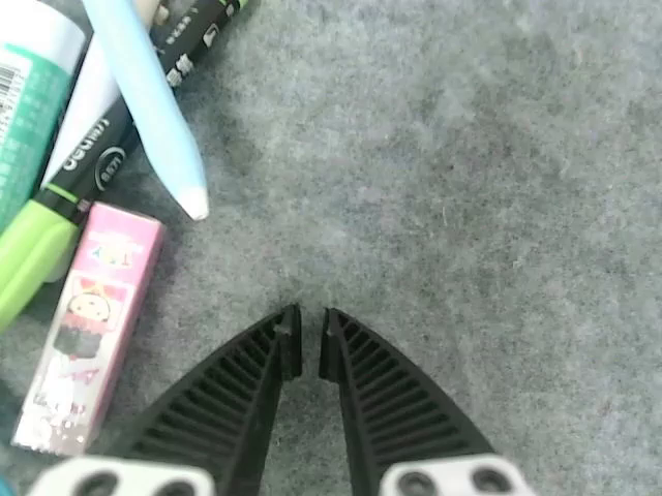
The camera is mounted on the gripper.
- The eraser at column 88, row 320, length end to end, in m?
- ~0.062 meters
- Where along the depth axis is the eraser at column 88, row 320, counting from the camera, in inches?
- ~4.6 inches
